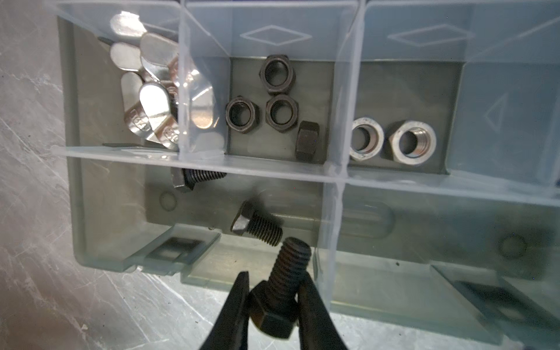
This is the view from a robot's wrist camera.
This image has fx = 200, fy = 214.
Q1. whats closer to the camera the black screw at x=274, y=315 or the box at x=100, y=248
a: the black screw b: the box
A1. a: the black screw

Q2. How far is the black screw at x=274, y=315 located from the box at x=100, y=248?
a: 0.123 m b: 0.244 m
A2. a: 0.123 m

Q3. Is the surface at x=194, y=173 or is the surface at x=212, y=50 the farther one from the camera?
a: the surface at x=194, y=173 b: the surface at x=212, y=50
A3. a: the surface at x=194, y=173

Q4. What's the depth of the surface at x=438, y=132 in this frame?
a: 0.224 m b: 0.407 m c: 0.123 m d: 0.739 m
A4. c: 0.123 m

